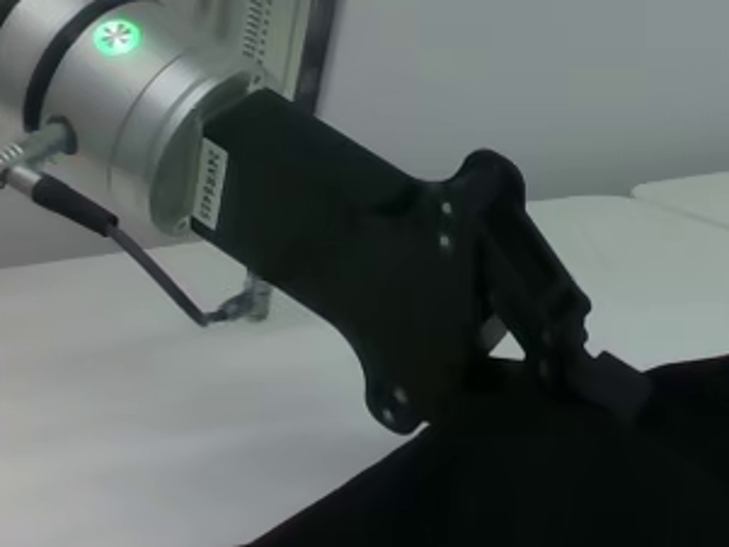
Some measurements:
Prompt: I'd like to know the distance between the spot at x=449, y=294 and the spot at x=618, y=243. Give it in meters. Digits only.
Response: 0.390

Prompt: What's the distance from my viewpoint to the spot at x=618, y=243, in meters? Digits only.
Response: 0.763

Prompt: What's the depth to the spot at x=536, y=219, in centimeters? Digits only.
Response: 82.3

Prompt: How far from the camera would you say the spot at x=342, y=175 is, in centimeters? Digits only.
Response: 39.9

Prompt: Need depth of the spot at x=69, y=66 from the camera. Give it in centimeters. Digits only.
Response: 41.4

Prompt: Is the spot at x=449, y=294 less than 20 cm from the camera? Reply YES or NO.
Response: NO

